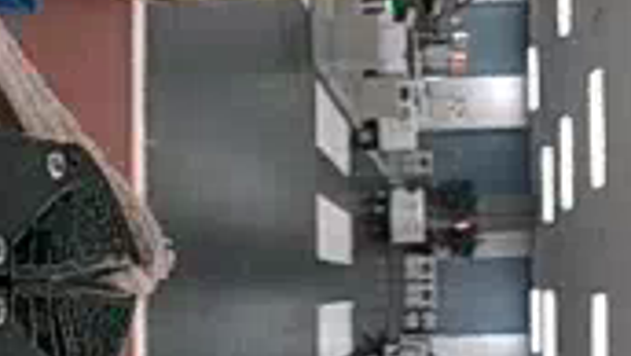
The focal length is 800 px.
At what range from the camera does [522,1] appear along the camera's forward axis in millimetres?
14606

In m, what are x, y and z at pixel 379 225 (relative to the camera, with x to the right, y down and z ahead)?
(0.902, 0.668, 11.004)

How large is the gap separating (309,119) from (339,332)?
2.21 metres

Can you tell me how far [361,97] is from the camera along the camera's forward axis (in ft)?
29.23

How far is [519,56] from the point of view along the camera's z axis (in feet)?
47.89

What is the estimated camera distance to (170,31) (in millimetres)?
3492

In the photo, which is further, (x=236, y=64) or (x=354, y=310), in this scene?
(x=354, y=310)

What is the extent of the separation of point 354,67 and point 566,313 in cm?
532.3

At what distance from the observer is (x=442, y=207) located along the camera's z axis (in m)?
14.48

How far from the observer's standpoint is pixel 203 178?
383.5cm

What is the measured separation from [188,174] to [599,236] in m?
6.05

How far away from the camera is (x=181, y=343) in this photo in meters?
3.42

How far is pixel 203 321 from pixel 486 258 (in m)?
11.78

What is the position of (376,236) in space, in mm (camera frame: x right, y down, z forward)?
(830, 798, 10716)

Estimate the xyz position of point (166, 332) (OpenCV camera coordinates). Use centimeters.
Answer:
(-59.8, 63.0, 326.7)

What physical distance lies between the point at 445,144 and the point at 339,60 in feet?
25.90

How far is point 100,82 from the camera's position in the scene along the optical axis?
278.8 centimetres

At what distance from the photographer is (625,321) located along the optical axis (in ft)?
23.02

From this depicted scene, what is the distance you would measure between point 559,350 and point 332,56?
21.753 feet
